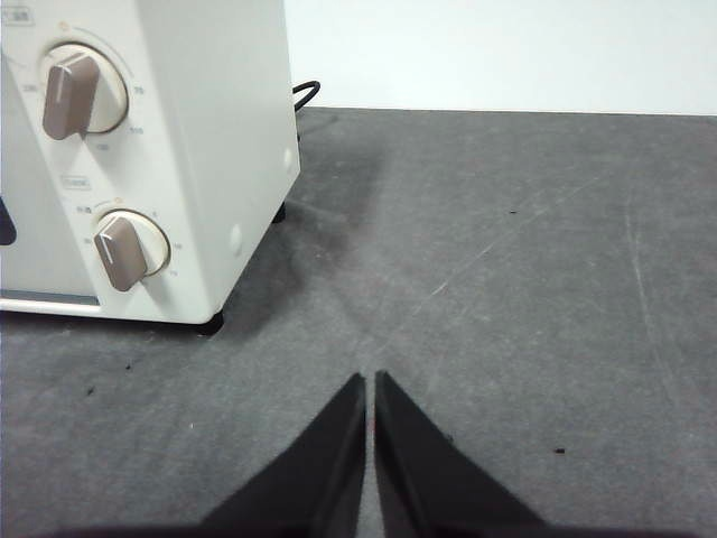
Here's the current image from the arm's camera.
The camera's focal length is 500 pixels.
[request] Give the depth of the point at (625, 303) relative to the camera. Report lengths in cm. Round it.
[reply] 33 cm
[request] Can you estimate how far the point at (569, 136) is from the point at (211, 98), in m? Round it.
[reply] 0.47 m
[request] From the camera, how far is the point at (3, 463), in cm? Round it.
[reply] 24 cm
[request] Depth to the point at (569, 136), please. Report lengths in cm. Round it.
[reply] 60 cm
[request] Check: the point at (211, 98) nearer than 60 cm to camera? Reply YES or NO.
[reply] YES
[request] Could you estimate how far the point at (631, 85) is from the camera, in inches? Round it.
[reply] 25 in
